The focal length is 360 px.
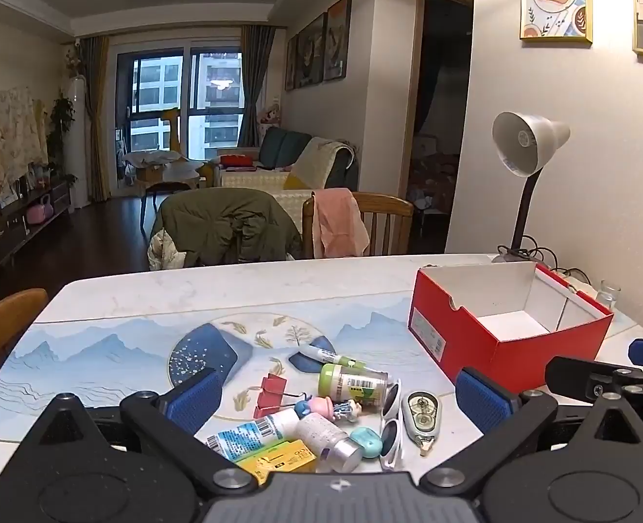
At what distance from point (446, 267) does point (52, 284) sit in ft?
9.102

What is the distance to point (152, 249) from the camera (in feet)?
4.297

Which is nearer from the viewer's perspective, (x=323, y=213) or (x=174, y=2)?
(x=323, y=213)

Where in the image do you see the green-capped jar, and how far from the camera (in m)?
[356,384], 0.407 m

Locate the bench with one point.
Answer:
(246,286)

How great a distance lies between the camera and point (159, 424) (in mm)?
76

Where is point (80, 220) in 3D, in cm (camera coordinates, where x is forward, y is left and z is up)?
(354.4, 280.1, 52.0)

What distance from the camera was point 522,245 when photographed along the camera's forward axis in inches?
42.79

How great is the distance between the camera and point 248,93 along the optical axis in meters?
4.491

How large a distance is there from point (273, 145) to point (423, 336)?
3.810 m

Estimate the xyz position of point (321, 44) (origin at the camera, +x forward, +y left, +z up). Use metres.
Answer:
(2.833, 0.022, 1.938)

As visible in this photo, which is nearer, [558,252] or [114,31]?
[558,252]

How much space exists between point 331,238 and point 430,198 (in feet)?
8.292

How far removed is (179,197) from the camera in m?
1.317

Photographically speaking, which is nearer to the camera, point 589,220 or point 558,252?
point 589,220

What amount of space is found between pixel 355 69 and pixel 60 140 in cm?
359.0

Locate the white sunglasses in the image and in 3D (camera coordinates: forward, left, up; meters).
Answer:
(392, 422), at (0.366, -0.077, -0.176)

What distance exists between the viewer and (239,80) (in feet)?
14.617

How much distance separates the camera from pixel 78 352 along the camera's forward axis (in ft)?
1.530

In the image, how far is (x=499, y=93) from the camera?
109.4 cm
